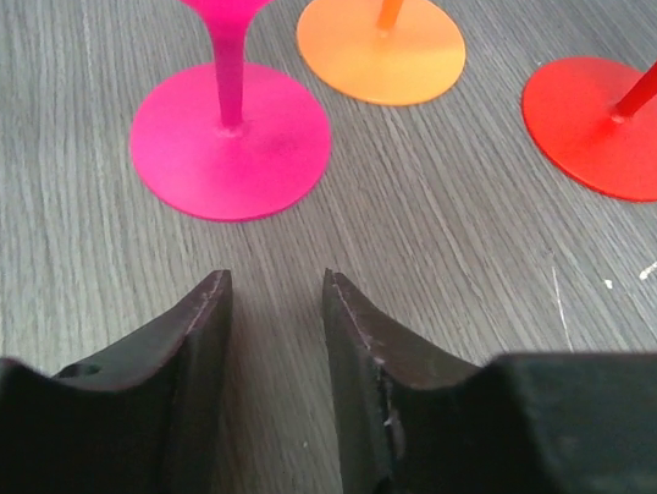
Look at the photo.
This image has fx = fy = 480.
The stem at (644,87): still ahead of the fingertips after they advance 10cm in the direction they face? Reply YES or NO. NO.
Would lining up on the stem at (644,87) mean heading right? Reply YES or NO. YES.
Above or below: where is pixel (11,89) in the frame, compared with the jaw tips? Above.
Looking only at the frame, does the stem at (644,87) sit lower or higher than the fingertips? Higher.
